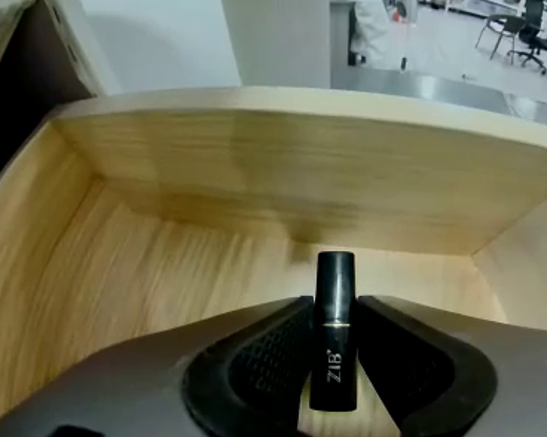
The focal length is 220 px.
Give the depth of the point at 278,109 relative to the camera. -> 7.0cm
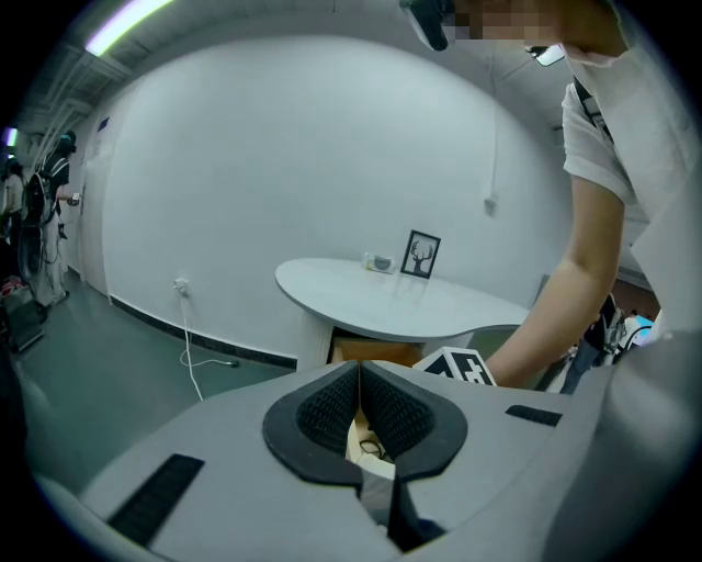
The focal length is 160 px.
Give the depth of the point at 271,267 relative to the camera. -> 79.9cm
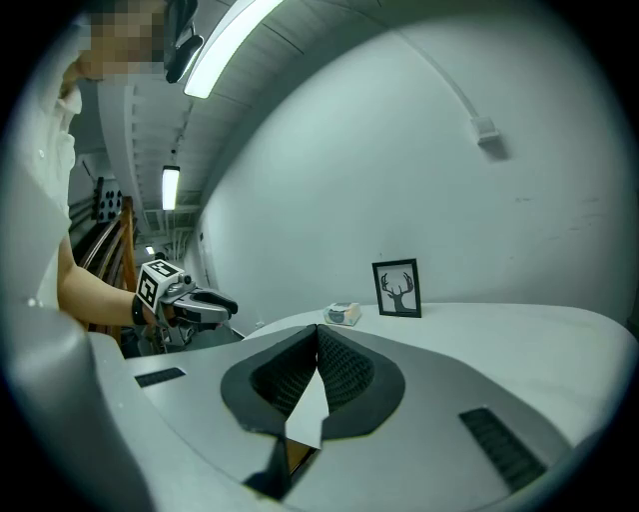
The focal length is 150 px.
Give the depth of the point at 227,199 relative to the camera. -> 152.6cm
